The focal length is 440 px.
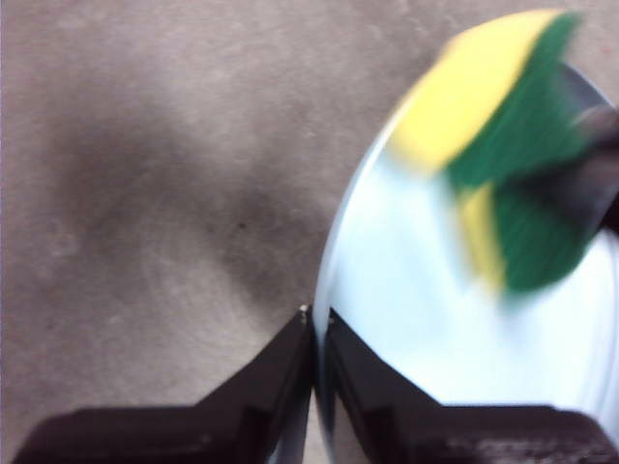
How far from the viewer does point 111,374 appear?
0.800 ft

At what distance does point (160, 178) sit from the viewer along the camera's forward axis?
275 millimetres

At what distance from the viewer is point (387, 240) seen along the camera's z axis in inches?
6.10

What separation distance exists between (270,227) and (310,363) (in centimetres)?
17.7

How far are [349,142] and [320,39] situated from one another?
0.086 meters

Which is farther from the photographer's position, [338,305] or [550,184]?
[550,184]

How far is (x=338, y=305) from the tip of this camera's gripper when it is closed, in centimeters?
1.9

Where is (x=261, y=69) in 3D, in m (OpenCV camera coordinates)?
(-0.039, -0.117, 0.314)

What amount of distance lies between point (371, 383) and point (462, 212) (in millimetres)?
109

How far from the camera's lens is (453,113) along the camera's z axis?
16.9 centimetres

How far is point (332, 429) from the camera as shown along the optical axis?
105 millimetres

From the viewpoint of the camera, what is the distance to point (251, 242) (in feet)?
0.919

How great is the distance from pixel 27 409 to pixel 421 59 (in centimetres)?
35.3

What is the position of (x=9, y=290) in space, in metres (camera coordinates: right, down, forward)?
(-0.168, 0.032, 0.241)

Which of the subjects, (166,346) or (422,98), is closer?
(422,98)

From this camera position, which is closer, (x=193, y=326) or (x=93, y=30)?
(x=193, y=326)

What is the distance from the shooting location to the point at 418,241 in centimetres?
16.4

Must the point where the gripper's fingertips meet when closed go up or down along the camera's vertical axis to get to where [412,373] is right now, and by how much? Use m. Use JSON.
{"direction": "down", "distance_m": 0.021}

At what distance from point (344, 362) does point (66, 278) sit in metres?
0.214

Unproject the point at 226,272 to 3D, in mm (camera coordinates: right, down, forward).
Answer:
(-56, 24, 272)

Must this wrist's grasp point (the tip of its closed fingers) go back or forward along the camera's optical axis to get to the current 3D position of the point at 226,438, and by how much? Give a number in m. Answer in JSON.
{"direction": "back", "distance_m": 0.071}

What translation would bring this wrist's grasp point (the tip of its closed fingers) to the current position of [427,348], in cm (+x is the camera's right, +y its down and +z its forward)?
(4.0, 1.4, 4.1)

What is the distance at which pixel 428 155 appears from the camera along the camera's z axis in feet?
0.543

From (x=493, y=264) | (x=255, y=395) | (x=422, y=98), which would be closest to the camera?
(x=255, y=395)

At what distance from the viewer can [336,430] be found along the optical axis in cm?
10.1

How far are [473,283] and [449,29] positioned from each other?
27.4 cm

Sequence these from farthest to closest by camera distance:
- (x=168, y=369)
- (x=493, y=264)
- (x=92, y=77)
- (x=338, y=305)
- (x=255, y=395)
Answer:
(x=92, y=77) → (x=168, y=369) → (x=493, y=264) → (x=338, y=305) → (x=255, y=395)
